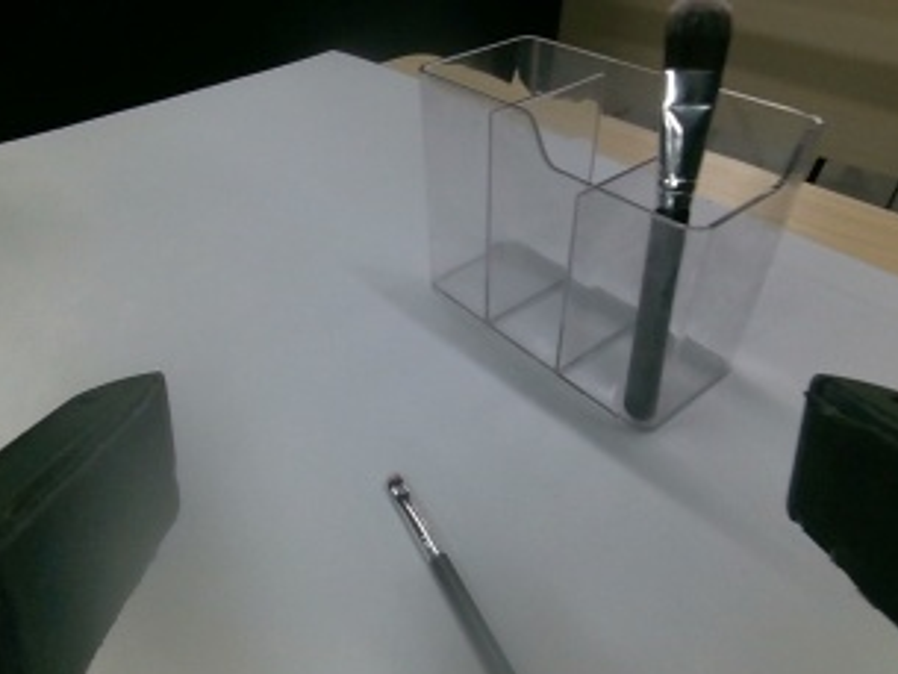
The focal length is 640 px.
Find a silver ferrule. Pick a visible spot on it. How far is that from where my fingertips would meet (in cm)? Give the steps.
Where the fingertips would meet: at (473, 388), depth ≈ 11.2 cm
Silver ferrule: at (690, 95), depth ≈ 20.9 cm
Forward = object depth - fingertip depth = 20.9 - 11.2 = 9.7 cm
Right of the fingertips ≈ 7.9 cm
Down from the fingertips ≈ -9.1 cm
Straight-line distance = √(forward² + right² + down²) = √(9.7² + 7.9² + (-9.1)²) = 15.5 cm
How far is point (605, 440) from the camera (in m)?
0.229
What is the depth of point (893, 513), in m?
0.067
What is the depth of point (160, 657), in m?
0.178
